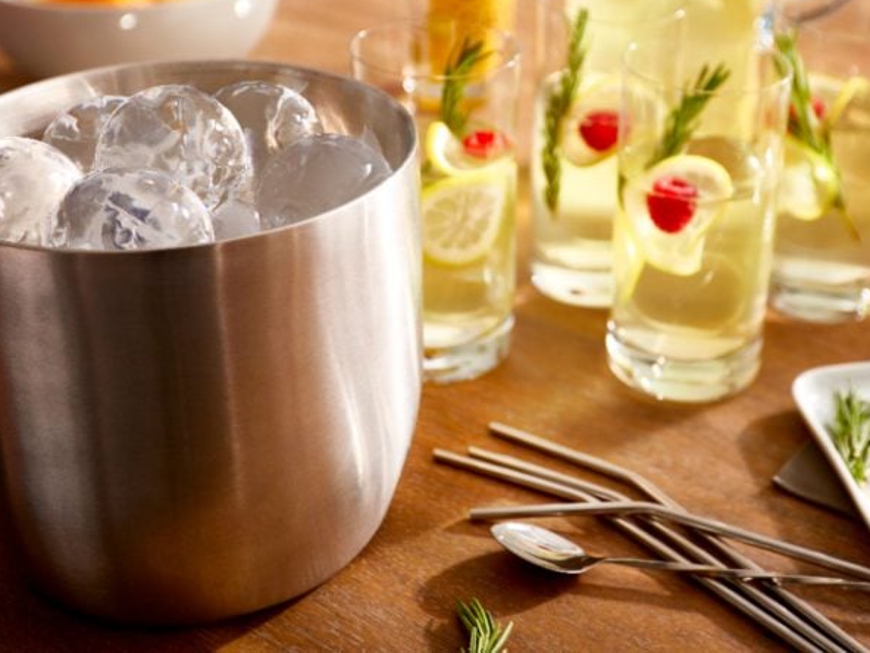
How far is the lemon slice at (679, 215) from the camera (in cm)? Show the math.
Edges: (682, 154), (682, 277)
Physical span ~ 7.1 cm
Span in pixels = 277 - 154 = 123 px
Focal length ~ 1320 px
Distance = focal length * physical span / span in pixels = 1320 * 7.1 / 123 = 76.2 cm
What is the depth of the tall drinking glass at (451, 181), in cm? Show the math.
Edges: (431, 33), (431, 381)
Physical span ~ 20.9 cm
Span in pixels = 381 - 33 = 348 px
Distance = focal length * physical span / span in pixels = 1320 * 20.9 / 348 = 79.3 cm
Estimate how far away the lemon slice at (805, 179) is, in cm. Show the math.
Edges: (805, 145), (805, 221)
Physical span ~ 5.1 cm
Span in pixels = 221 - 145 = 76 px
Distance = focal length * physical span / span in pixels = 1320 * 5.1 / 76 = 88.6 cm
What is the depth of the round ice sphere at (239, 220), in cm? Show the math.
Edges: (212, 220), (260, 220)
Physical span ~ 2.1 cm
Span in pixels = 260 - 212 = 48 px
Distance = focal length * physical span / span in pixels = 1320 * 2.1 / 48 = 57.8 cm
